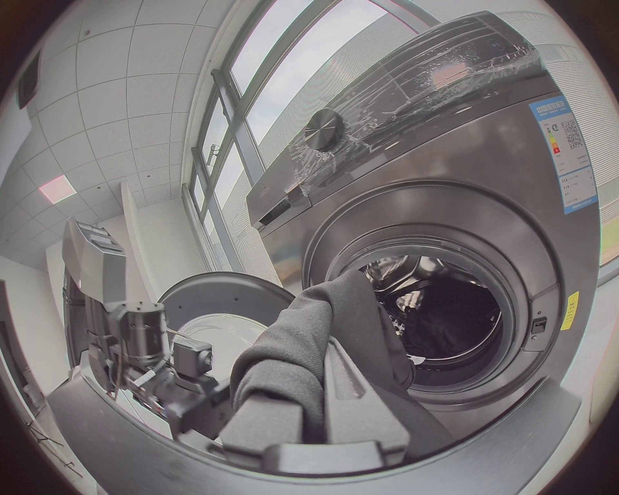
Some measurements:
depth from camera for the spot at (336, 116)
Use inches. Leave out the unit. 7.0
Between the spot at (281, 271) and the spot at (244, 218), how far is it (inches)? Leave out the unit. 67.3
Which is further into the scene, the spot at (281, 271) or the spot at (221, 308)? spot at (281, 271)
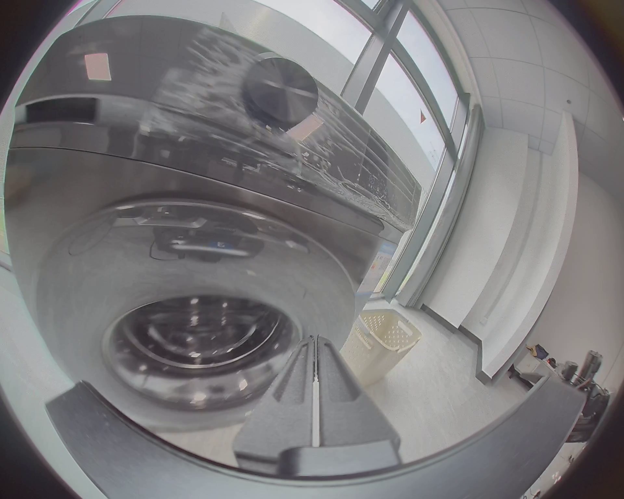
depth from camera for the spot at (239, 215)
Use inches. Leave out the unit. 5.2
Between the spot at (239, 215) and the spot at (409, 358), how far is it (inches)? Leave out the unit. 57.0
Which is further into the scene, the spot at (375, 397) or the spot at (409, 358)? spot at (409, 358)
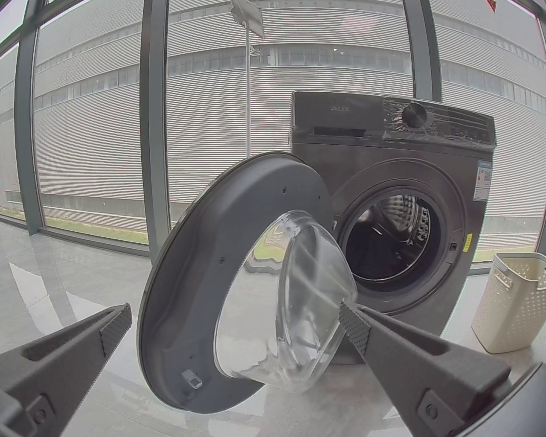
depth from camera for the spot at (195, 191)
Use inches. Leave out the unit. 48.1
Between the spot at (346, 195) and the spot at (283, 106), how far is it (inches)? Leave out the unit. 29.6
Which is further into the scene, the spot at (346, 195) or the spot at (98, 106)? spot at (98, 106)
